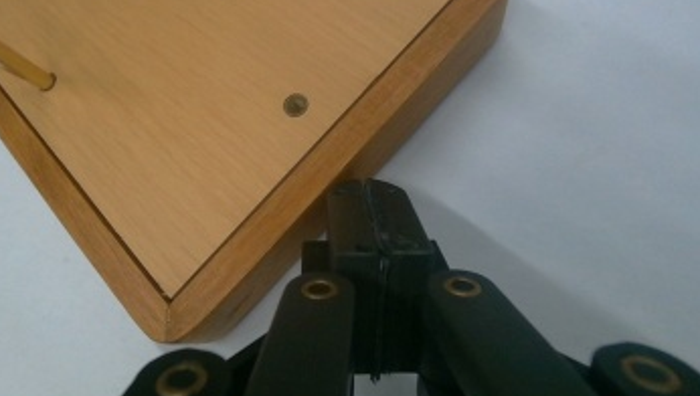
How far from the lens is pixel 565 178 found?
11.2 cm

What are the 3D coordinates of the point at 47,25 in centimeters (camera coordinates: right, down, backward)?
(-9.7, -5.6, -13.3)

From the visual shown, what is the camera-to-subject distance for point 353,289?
6.9 centimetres

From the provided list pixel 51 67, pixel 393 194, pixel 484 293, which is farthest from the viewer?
pixel 51 67

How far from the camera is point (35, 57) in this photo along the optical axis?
0.427ft

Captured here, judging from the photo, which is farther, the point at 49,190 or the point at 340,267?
the point at 49,190

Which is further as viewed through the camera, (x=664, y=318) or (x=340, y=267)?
(x=664, y=318)

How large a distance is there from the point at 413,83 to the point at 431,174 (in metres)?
0.026

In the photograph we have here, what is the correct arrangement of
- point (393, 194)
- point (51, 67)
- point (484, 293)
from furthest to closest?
point (51, 67) > point (393, 194) > point (484, 293)

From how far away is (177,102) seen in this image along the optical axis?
0.116 meters

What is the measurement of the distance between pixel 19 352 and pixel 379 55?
13.6cm

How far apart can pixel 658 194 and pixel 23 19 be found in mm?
192

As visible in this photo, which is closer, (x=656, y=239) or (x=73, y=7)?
(x=656, y=239)

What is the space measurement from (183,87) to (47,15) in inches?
2.47

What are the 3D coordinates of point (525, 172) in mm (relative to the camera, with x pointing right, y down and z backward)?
(44, -7, -114)

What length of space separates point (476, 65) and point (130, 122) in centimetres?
9.8

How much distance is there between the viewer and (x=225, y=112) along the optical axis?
11.2 cm

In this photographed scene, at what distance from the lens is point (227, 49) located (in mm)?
117

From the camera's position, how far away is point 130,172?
0.369 ft

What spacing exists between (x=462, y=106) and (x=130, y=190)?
0.092 meters

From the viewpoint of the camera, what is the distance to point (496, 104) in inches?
4.76

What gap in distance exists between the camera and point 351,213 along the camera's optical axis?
8.5 cm

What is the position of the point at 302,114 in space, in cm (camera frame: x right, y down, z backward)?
(-1.2, -2.1, -10.7)
